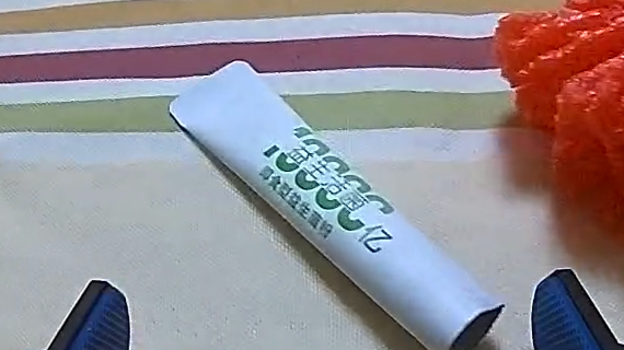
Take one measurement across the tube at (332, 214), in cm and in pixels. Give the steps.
Physical size ~ 1.7 cm
Opposite edges: (307, 241), (366, 180)
Size in the image = sqrt((366 - 307)**2 + (241 - 180)**2) = 85 px
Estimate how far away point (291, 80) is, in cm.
17.3
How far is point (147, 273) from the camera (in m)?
0.140
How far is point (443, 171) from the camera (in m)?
0.152
